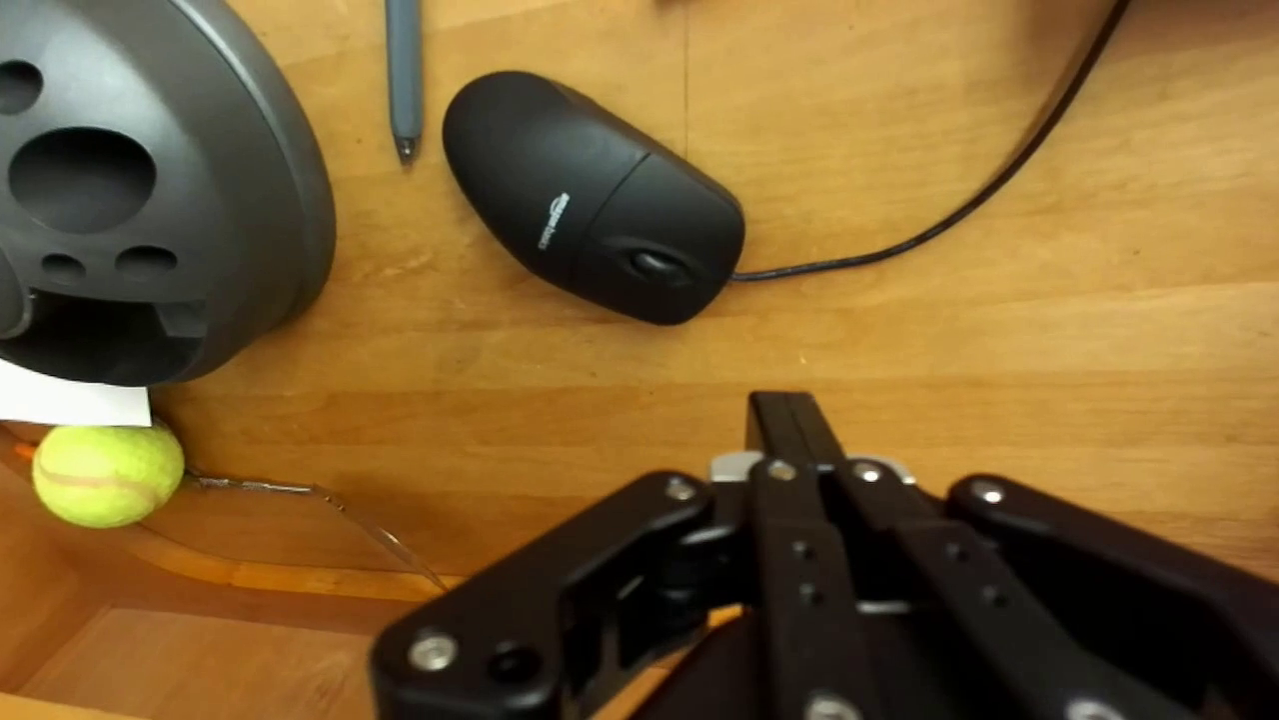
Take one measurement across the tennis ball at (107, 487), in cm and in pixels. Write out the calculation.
Real span ≈ 5.3 cm
Opposite edges: (107, 427), (108, 528)
Span in pixels = √((108 − 107)² + (528 − 427)²) = 101 px
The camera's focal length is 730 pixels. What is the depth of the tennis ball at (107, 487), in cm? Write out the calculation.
Distance from the camera = focal length × real span / span in pixels = 730 × 5.3 / 101 = 38.3 cm
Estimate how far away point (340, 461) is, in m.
0.389
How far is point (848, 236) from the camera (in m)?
0.239
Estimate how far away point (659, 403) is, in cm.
30.3
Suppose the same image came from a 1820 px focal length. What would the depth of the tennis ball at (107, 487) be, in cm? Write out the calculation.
Distance from the camera = focal length × real span / span in pixels = 1820 × 5.3 / 101 = 95.5 cm
